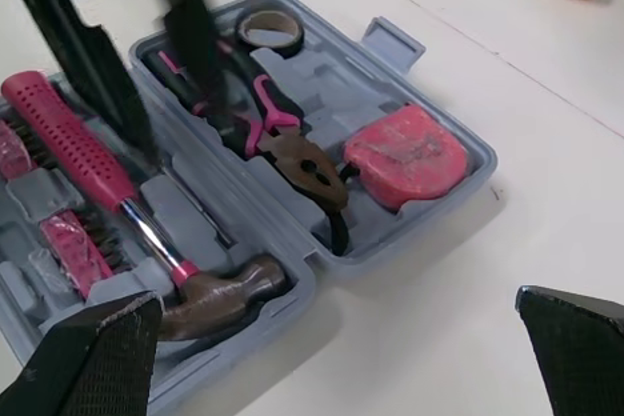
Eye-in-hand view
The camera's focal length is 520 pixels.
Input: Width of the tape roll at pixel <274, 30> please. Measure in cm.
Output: 4.5 cm.
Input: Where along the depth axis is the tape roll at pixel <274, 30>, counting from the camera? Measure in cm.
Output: 34.0 cm.
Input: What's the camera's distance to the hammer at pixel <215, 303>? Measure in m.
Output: 0.221 m.
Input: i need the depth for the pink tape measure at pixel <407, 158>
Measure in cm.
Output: 26.9 cm.
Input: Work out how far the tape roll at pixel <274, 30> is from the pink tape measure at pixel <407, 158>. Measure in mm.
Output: 142 mm.
